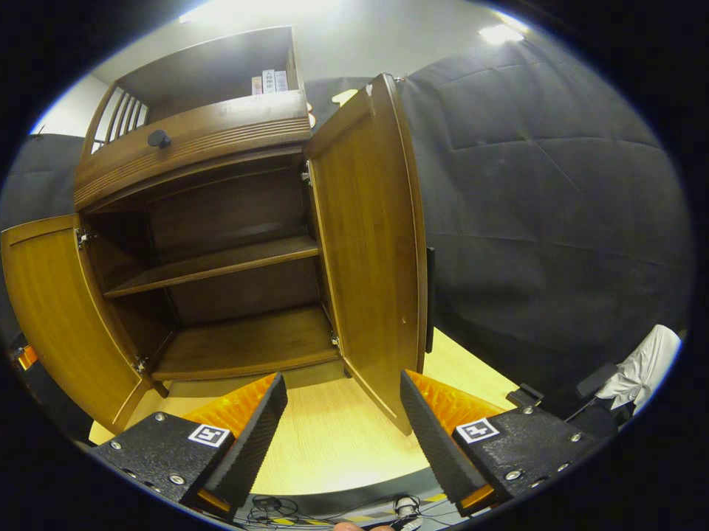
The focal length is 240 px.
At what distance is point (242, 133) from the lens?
313 millimetres

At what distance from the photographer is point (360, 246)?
0.874ft

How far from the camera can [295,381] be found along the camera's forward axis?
51.2 cm

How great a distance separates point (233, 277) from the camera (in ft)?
2.168

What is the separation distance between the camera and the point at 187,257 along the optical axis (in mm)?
593

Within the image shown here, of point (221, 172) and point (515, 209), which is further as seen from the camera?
point (515, 209)

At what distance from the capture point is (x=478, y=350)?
2.626 feet

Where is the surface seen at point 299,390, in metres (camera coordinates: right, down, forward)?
(-0.127, 0.339, 0.481)

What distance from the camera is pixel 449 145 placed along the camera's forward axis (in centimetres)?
77.7

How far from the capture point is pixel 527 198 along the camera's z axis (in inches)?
22.08

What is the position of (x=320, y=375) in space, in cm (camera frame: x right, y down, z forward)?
(-8.1, 31.3, 53.3)

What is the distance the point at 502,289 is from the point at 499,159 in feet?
1.648

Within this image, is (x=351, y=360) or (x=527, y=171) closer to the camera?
(x=351, y=360)

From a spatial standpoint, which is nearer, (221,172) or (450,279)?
(221,172)

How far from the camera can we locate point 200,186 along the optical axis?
1.690 ft

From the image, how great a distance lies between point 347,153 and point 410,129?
0.956 metres

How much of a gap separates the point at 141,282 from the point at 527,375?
118.1 cm

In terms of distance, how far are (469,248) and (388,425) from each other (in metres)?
0.710

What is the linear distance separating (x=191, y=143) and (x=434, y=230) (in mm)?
896

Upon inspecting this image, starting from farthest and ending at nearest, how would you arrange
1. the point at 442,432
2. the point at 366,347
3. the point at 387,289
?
the point at 366,347
the point at 387,289
the point at 442,432

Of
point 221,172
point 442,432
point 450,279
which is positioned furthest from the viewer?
point 450,279

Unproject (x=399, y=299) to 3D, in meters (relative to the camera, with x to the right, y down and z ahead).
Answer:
(0.041, 0.034, 0.210)

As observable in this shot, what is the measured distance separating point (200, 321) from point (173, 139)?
0.644 meters
